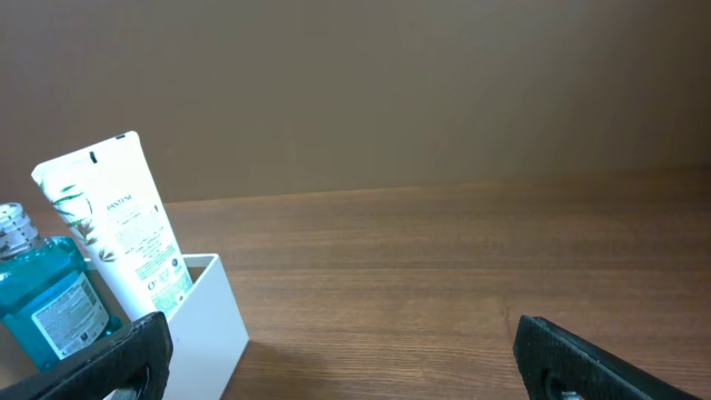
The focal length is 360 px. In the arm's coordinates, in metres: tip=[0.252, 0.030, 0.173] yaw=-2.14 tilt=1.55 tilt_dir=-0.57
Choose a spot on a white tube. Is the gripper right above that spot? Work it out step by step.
White tube: at (117, 222)
Where the gripper would land: below the image
Error right in the image ≈ -0.167 m
Error up in the image ≈ 0.145 m
Image right, in the arm's axes = (cos(yaw), sin(yaw)) = (cos(-2.14), sin(-2.14)) = (-0.539, -0.842)
Image up, in the arm's axes = (-sin(yaw), cos(yaw)) = (0.842, -0.539)
Move = error right * image right + error up * image up = -0.167 * (-0.539, -0.842) + 0.145 * (0.842, -0.539) = (0.212, 0.062) m
Goal = tip + move = (0.252, 0.030) + (0.212, 0.062) = (0.464, 0.092) m
Distance to move = sqrt(0.212^2 + 0.062^2) = 0.221 m
Lined up (within 0.02 m)? 0.221 >= 0.02, so no
